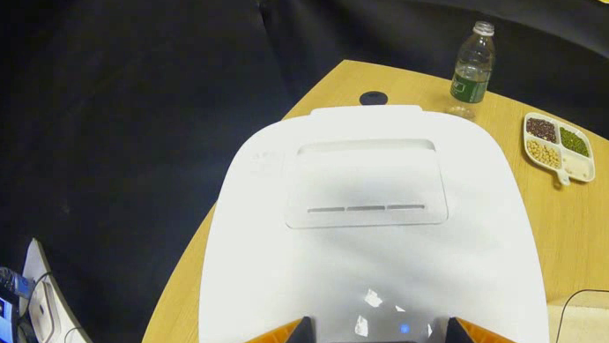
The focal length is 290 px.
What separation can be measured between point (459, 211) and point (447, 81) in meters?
0.47

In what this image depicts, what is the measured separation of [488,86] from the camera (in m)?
0.55

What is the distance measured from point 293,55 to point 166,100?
0.38m

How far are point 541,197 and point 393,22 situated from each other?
538 millimetres

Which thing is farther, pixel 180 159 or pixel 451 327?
pixel 180 159

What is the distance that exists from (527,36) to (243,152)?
618 mm

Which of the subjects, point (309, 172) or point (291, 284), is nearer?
point (291, 284)

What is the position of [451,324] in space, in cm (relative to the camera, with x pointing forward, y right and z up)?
(10.6, 7.0, -8.7)

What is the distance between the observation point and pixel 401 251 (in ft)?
0.48

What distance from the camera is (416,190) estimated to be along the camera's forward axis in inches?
6.62

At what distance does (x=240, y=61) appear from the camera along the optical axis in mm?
699

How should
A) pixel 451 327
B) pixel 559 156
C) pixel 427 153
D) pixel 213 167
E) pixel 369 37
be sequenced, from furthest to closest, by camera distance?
pixel 213 167
pixel 369 37
pixel 559 156
pixel 427 153
pixel 451 327

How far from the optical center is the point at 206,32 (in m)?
0.59

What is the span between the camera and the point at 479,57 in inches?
12.58

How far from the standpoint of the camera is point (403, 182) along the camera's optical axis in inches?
6.86

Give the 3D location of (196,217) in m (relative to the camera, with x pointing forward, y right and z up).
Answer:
(0.847, -0.354, -0.146)

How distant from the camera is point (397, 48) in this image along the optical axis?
0.61 meters
